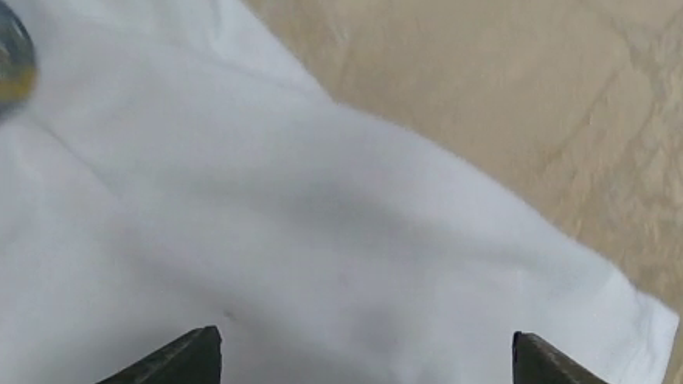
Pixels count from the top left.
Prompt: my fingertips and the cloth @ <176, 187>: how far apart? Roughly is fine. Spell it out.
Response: Seven centimetres

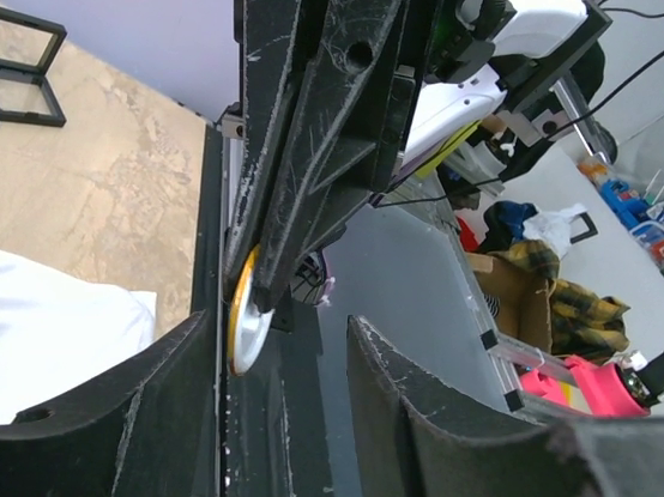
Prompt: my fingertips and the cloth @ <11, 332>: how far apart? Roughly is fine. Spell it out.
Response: Twenty-eight centimetres

